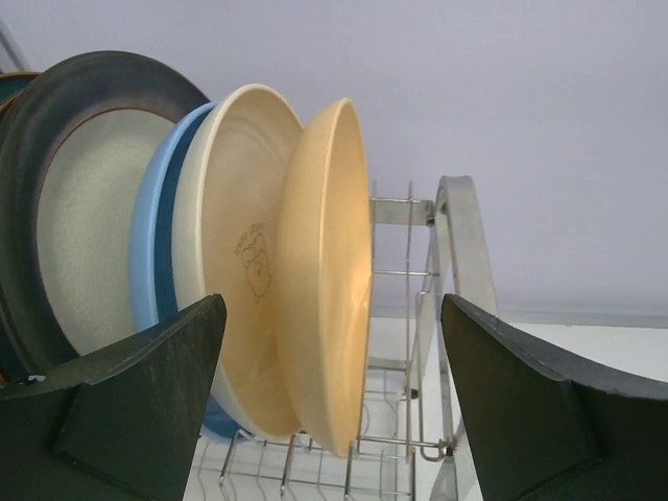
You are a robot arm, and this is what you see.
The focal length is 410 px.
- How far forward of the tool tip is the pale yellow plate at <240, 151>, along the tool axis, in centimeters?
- Approximately 10.4 centimeters.
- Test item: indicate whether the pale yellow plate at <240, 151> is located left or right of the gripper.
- Left.
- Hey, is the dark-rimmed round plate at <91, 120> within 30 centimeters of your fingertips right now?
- Yes.
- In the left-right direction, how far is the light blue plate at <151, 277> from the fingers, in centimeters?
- 7.2 centimeters to the left.
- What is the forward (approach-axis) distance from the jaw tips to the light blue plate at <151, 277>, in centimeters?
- Approximately 1.5 centimeters.
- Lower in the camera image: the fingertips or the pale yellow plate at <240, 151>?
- The fingertips.
